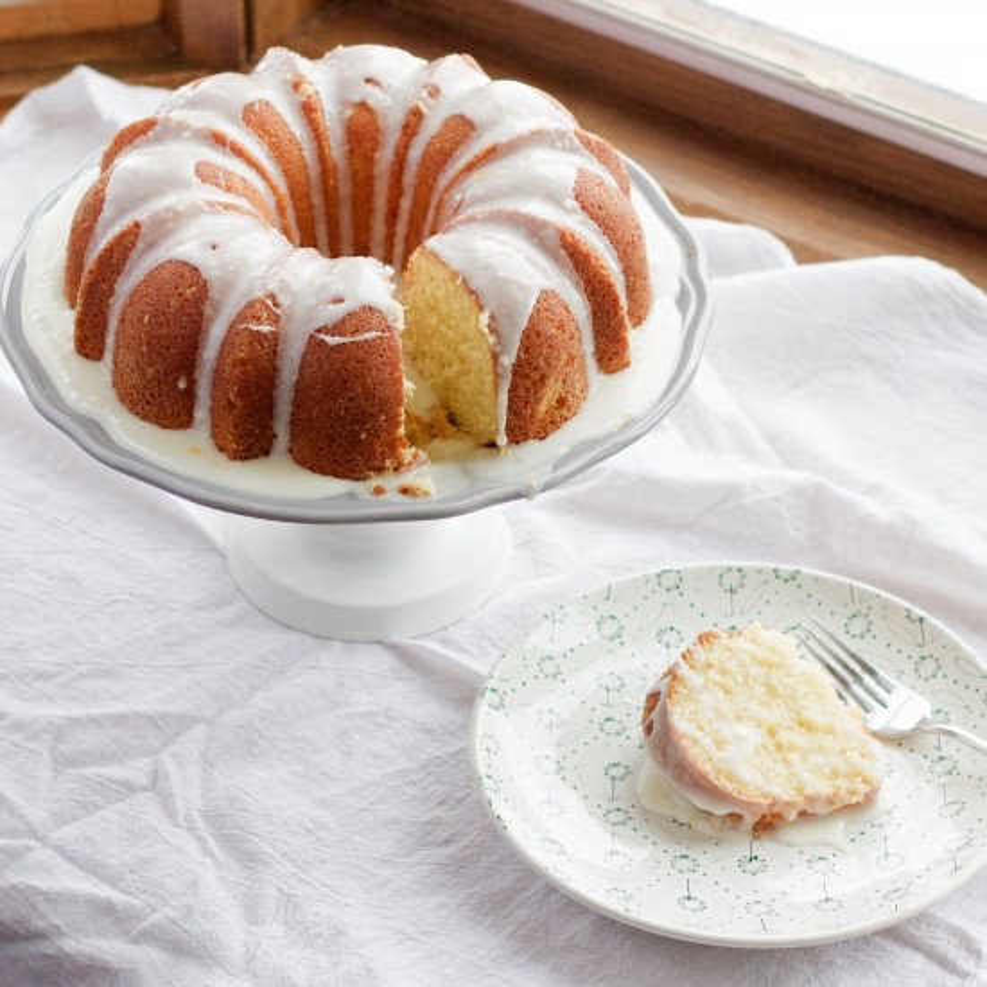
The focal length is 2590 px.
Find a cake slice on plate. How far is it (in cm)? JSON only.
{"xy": [758, 733], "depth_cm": 95.4}
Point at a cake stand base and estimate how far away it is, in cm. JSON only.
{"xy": [370, 571], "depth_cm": 106.5}
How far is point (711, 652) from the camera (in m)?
0.976
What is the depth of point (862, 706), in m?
0.983
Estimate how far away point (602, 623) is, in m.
1.020
